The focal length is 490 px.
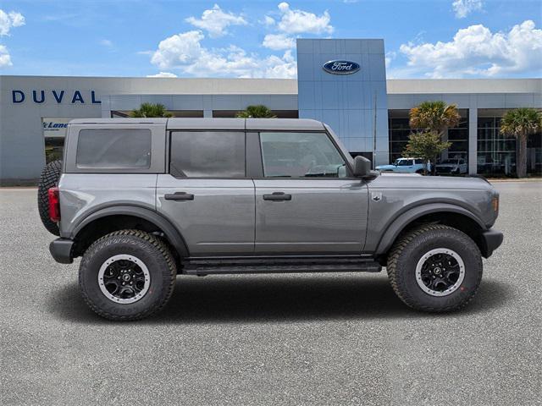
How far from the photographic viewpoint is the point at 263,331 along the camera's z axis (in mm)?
4402

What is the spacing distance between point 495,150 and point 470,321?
1695 inches

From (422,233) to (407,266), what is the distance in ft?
1.19

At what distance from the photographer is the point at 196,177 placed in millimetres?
4820

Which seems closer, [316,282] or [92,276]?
[92,276]

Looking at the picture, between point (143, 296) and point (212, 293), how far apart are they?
4.00ft

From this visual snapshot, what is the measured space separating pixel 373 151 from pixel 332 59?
804cm

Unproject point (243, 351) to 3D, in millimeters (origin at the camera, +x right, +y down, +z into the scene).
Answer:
(-222, 1199, 3920)

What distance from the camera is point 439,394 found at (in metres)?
3.16

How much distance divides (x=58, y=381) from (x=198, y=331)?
1.31 metres

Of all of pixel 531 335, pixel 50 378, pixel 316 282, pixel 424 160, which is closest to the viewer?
pixel 50 378

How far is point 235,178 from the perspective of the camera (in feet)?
15.8

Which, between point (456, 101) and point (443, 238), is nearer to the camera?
point (443, 238)

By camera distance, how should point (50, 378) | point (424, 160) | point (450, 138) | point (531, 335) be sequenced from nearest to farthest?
1. point (50, 378)
2. point (531, 335)
3. point (424, 160)
4. point (450, 138)

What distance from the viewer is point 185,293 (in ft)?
18.7

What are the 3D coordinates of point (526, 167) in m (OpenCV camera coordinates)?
(21.82, -3.08, 41.53)

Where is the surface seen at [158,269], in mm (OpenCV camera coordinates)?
(-1068, 633, 4625)

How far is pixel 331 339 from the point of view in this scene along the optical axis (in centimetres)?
417

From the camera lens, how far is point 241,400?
309 centimetres

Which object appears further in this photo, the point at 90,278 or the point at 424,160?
the point at 424,160

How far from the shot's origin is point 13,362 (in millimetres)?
3754

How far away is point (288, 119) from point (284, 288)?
2.07m

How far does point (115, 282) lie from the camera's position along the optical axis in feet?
15.3
